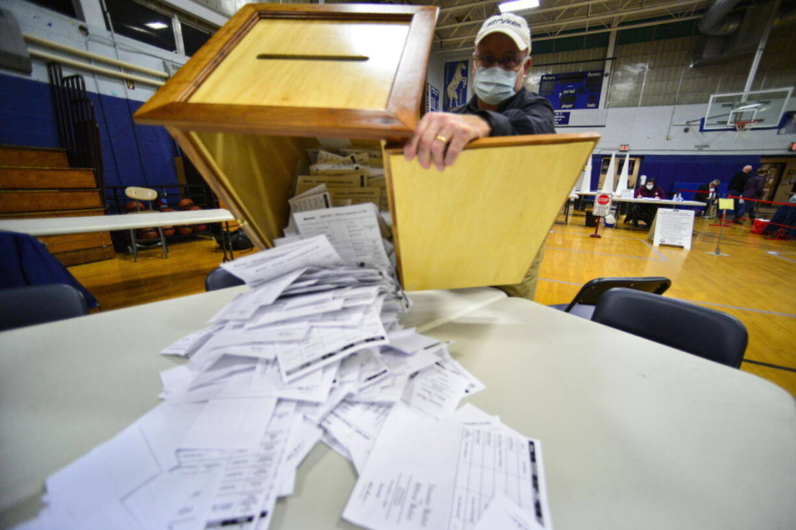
1. From this vantage point, how far off is the white ballot paper at (445, 474) in m? No need to be exact. Tell me briefly.
About 0.49 m from the camera.
2. What's farther from the viewpoint: the wooden box lid at (482, 207) or the white baseball cap? Answer in a sentence.
The white baseball cap is farther.
3. Distance between the white ballot paper at (445, 474) and the eyeglasses at (501, 61) please
[m] No need to be exact. Tell me briefly.
Somewhere around 1.10 m.
4. How far apart, point to point, are the surface at (223, 452) and the wooden box lid at (482, 207) in m? No need to be exact. Tell me briefly.
Around 0.55 m, point to point.
5. Report the depth value at the surface at (223, 452). [m] No need to be exact. Tell me briefly.
Roughly 0.50 m from the viewpoint.
6. Who's farther from the camera here, the surface at (506, 209) or the eyeglasses? Answer in a sentence.
The eyeglasses are further.
7. Range to the surface at (401, 17) in m? No need to be exact. Tell me briefly.
0.65 m from the camera.
